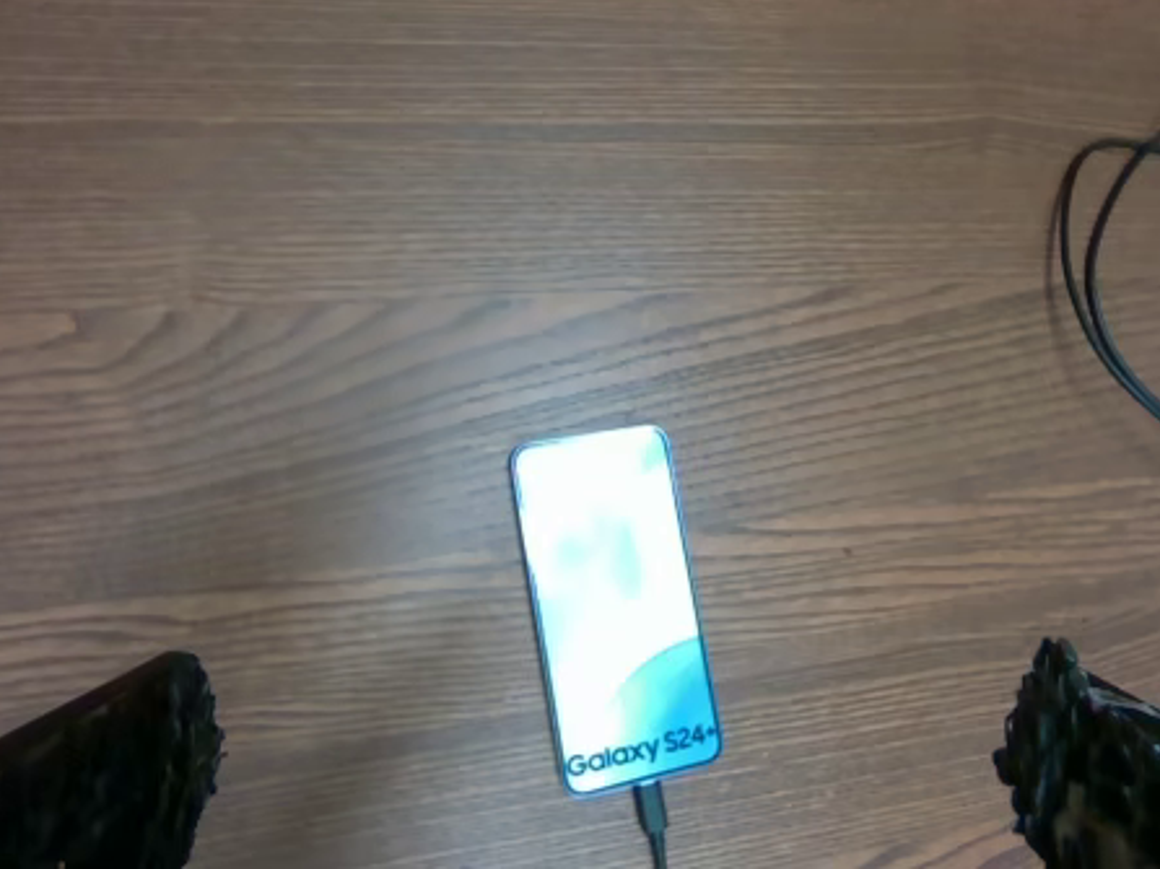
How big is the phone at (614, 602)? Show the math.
True span ~ 15.8 cm
Endpoints: (587, 433), (644, 781)
Apparent span = sqrt((644 - 587)**2 + (781 - 433)**2) = 353 px
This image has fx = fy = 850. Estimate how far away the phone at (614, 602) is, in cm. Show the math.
Distance = focal length * true span / apparent span = 850 * 15.8 / 353 = 38.0 cm
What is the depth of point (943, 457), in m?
0.454
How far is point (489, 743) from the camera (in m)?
0.370
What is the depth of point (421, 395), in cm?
38.8
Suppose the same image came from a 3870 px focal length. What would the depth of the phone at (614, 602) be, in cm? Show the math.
Distance = focal length * true span / apparent span = 3870 * 15.8 / 353 = 173.2 cm
